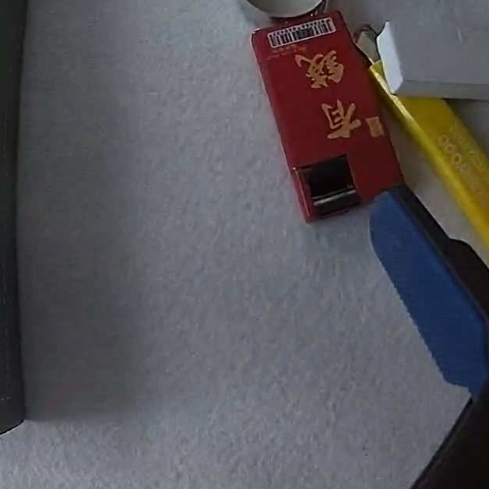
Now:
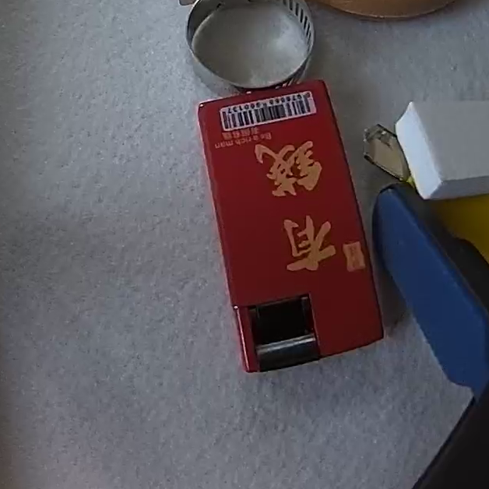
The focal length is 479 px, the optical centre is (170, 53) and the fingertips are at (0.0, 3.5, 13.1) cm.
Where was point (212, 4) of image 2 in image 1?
out of view
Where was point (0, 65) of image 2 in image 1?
[92, 26]
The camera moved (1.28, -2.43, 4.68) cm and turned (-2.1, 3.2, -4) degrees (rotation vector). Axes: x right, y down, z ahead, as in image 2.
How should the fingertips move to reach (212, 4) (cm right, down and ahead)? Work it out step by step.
Same point in image 1: out of view, so can't triangulate
Depth by eye ~ 13.6 cm
Right of the camera = (x - centre x) * depth / focal length = (212 - 170) * 13.6 / 479 = 1.2 cm
Down from the camera = (y - centre y) * depth / focal length = (4 - 53) * 13.6 / 479 = -1.4 cm
Offset = (right, down, depth) - fingertips = (1.2, -1.4, 13.6) - (0.0, 3.5, 13.1) = (1.2, -4.9, 0.5) cm
Between the fingers? no
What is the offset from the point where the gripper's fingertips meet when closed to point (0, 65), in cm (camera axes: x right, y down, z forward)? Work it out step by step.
Same point in image 1: (92, 26)
Lens distortion: too large to triangulate
Depth by eye ~ 14.2 cm
Right of the camera ~ -5.3 cm
Down from the camera ~ 0.4 cm
Offset = (right, down, depth) - fingertips = (-5.3, 0.4, 14.2) - (0.0, 3.5, 13.1) = (-5.3, -3.1, 1.1) cm
Between the fingers? no
